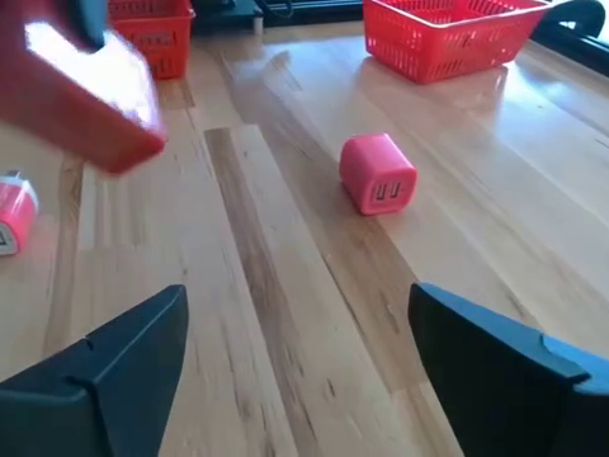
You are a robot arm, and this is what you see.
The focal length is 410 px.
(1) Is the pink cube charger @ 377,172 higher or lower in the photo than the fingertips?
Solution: higher
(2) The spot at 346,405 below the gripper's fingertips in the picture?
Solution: yes
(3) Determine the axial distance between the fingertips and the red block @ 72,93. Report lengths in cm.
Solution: 2.2 cm
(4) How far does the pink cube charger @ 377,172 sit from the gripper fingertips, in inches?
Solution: 5.6 in
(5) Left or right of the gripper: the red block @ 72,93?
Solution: left
